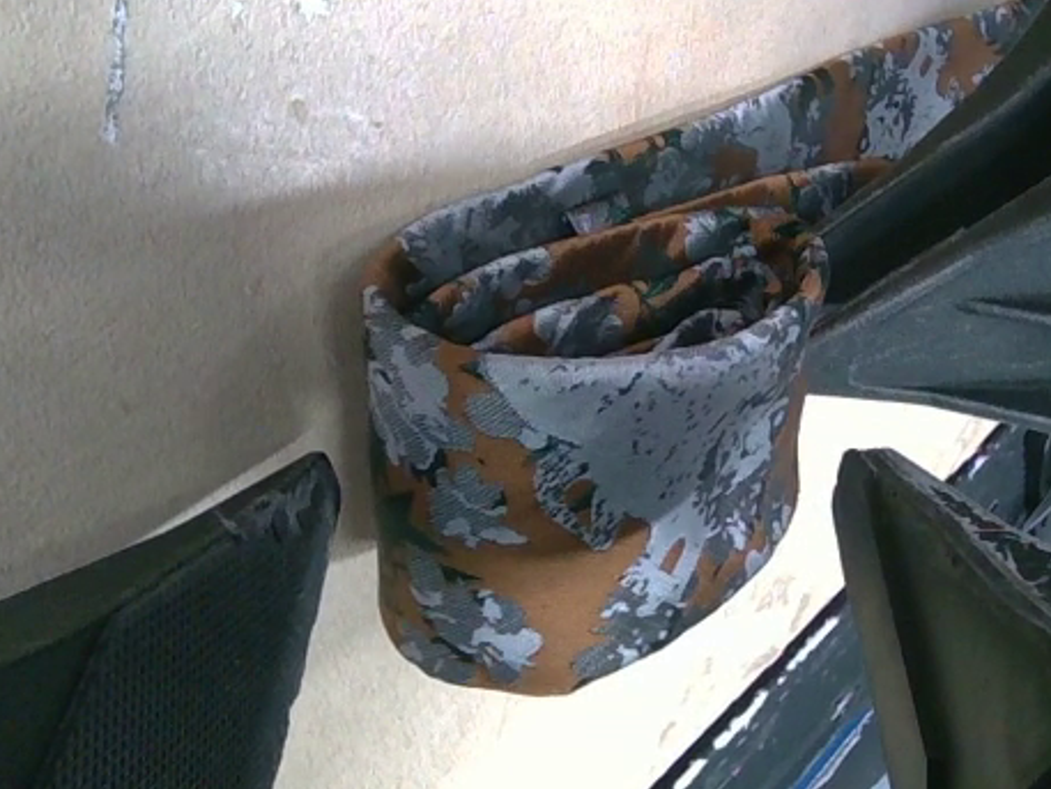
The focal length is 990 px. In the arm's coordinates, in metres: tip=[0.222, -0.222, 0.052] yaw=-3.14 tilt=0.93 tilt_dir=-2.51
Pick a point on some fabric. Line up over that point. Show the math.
Fabric: pixel (589, 307)
Spot straight below the gripper: (604, 473)
Offset right in the picture ≈ 0.007 m
Offset up in the picture ≈ 0.023 m
Picture right, in the arm's axes = (cos(yaw), sin(yaw)) = (cos(-3.14), sin(-3.14)) = (-1.000, -0.002)
Picture up, in the arm's axes = (-sin(yaw), cos(yaw)) = (0.002, -1.000)
Move = offset right × picture right + offset up × picture up = 0.007 × (-1.000, -0.002) + 0.023 × (0.002, -1.000) = (-0.007, -0.023) m
Target = tip + move = (0.222, -0.222) + (-0.007, -0.023) = (0.215, -0.245) m
Length of the move = √((-0.007)² + (-0.023)²) = 0.024 m
Lined up before the move (within 0.02 m)? 0.024 ≥ 0.02, so no
